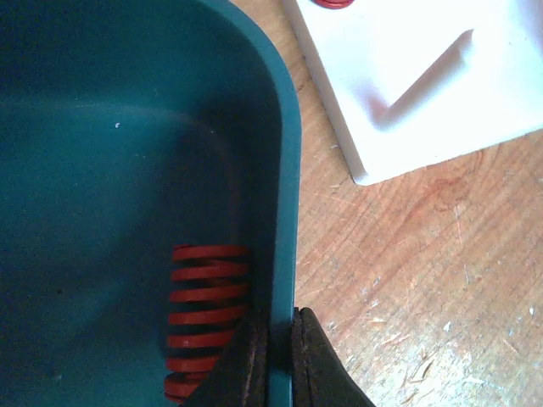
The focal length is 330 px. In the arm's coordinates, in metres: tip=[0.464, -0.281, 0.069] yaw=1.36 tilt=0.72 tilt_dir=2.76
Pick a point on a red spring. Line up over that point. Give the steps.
Red spring: pixel (209, 273)
Going straight down, the gripper lands at: (279, 323)
Gap right in the image ≈ -0.022 m
Gap up in the image ≈ 0.015 m
Image right, in the arm's axes = (cos(yaw), sin(yaw)) = (cos(1.36), sin(1.36)) = (0.209, 0.978)
Image up, in the arm's axes = (-sin(yaw), cos(yaw)) = (-0.978, 0.209)
Move = gap right × image right + gap up × image up = -0.022 × (0.209, 0.978) + 0.015 × (-0.978, 0.209) = (-0.019, -0.018) m
Goal = tip + move = (0.464, -0.281) + (-0.019, -0.018) = (0.445, -0.299) m
Distance to move = √((-0.019)² + (-0.018)²) = 0.026 m
Lined up before the move (within 0.02 m)? 0.026 ≥ 0.02, so no
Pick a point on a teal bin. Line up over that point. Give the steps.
Teal bin: pixel (149, 114)
Going straight down, the gripper lands at: (279, 323)
Gap right in the image ≈ -0.051 m
Gap up in the image ≈ 0.082 m
Image right, in the arm's axes = (cos(yaw), sin(yaw)) = (cos(1.36), sin(1.36)) = (0.209, 0.978)
Image up, in the arm's axes = (-sin(yaw), cos(yaw)) = (-0.978, 0.209)
Move = gap right × image right + gap up × image up = -0.051 × (0.209, 0.978) + 0.082 × (-0.978, 0.209) = (-0.091, -0.033) m
Goal = tip + move = (0.464, -0.281) + (-0.091, -0.033) = (0.373, -0.314) m
Distance to move = √((-0.091)² + (-0.033)²) = 0.097 m
Lined up before the move (within 0.02 m)? 0.097 ≥ 0.02, so no
